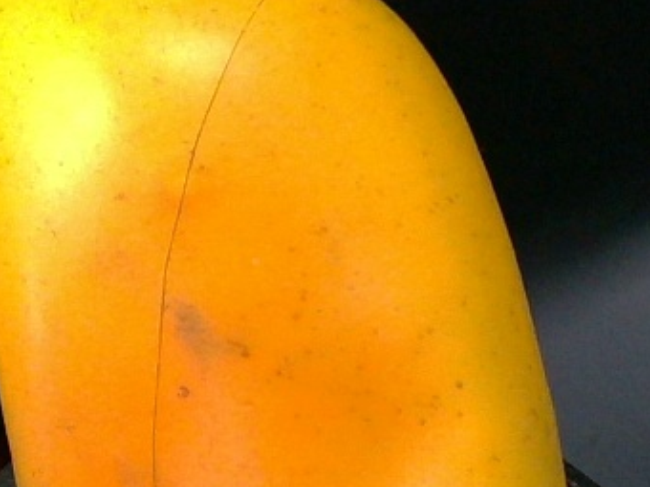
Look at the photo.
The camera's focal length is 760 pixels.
Question: Depth to the yellow mango at column 272, row 285, please. Round it. Reply in plain English. (Use skip if it's out of view.)
Answer: The distance from the camera to the yellow mango at column 272, row 285 is 0.07m.

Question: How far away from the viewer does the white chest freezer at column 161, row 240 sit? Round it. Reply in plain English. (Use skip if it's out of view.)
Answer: skip

